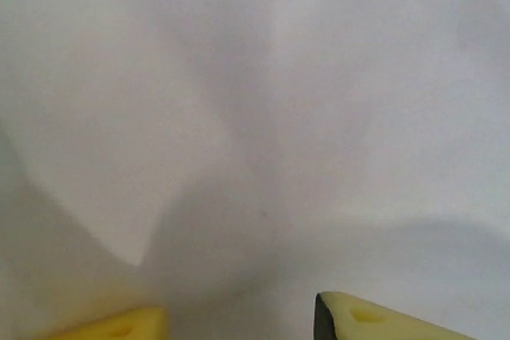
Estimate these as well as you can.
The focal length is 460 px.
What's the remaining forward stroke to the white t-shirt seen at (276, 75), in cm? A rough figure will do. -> Approx. 6 cm
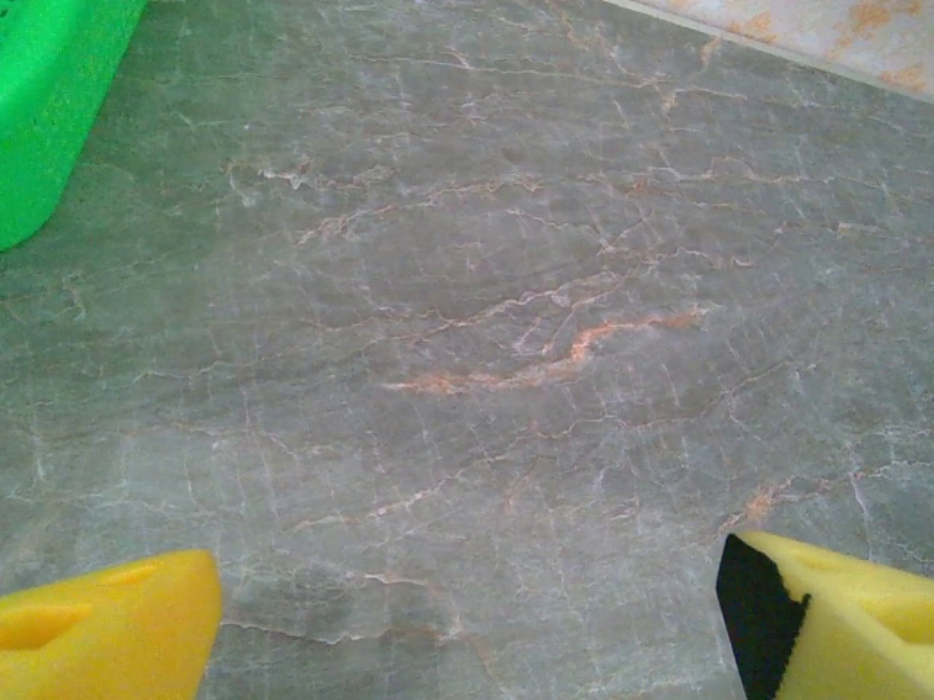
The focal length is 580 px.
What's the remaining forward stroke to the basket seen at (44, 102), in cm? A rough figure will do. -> Approx. 11 cm
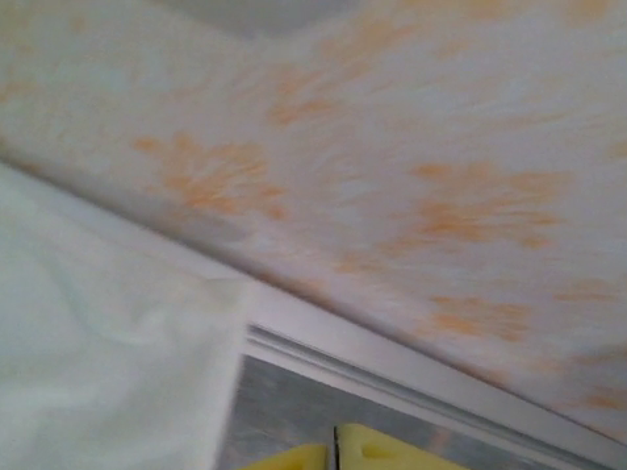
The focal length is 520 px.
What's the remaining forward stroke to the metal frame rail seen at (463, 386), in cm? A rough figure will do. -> Approx. 17 cm
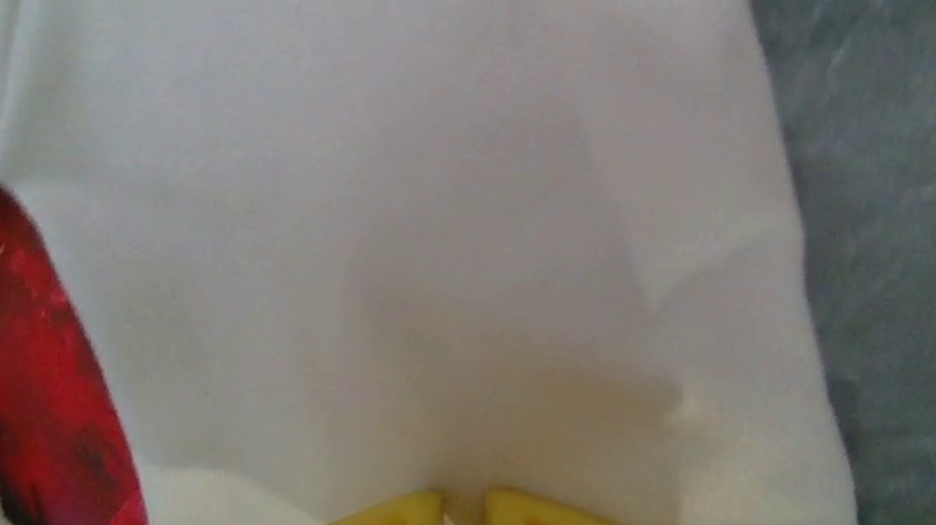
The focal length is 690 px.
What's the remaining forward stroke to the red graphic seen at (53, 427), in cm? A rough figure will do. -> Approx. 2 cm
